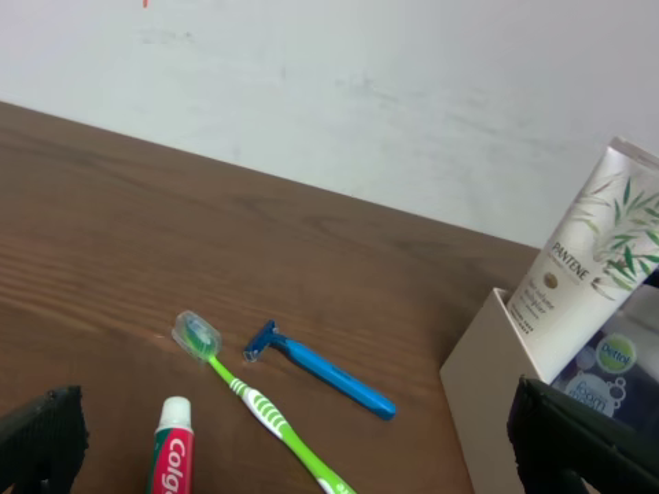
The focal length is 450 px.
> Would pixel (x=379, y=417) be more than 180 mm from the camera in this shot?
Yep
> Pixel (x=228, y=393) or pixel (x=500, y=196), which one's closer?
Of pixel (x=500, y=196) and pixel (x=228, y=393), the lower depth value goes to pixel (x=228, y=393).
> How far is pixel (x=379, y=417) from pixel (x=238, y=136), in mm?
A straight line from pixel (x=379, y=417) to pixel (x=238, y=136) would be 409 mm long.
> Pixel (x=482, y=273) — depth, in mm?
The estimated depth of pixel (x=482, y=273) from the camera is 564 mm.
